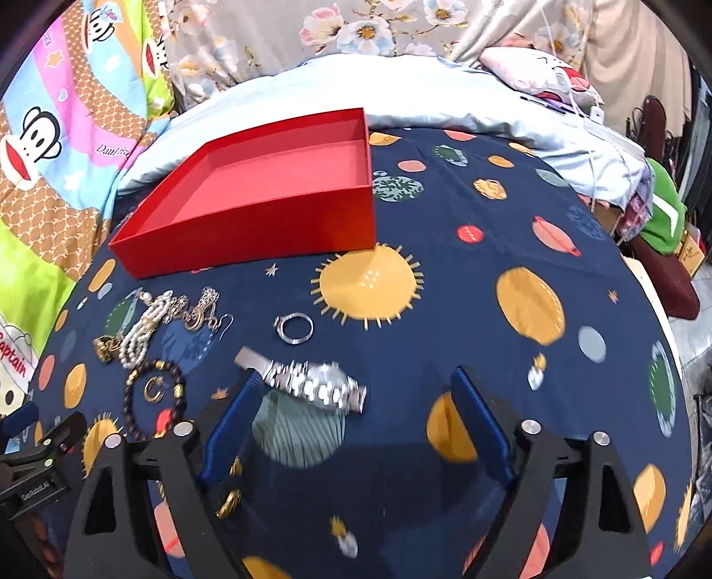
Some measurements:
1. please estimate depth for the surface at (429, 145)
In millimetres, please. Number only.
305
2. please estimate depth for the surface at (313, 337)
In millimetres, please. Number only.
156
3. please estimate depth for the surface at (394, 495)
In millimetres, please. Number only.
100
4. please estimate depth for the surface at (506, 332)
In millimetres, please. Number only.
143
